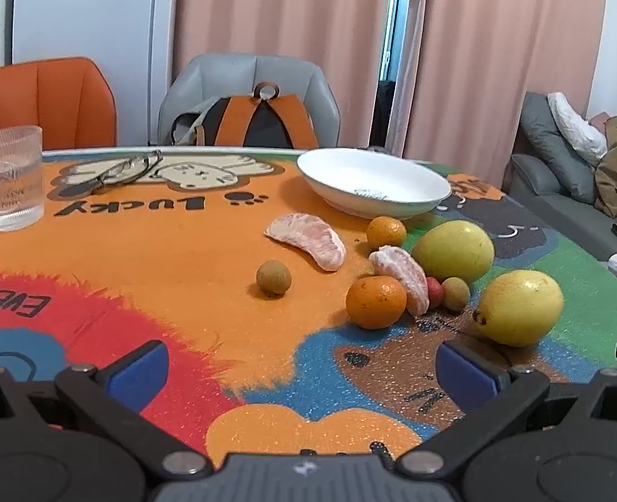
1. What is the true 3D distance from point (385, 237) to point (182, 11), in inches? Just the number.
58.6
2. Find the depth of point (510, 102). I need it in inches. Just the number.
75.8
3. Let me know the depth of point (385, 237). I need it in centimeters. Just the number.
38.3
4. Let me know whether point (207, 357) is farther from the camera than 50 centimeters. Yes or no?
no
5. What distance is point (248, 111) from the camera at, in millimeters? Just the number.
939
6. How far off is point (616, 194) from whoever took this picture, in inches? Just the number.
65.6
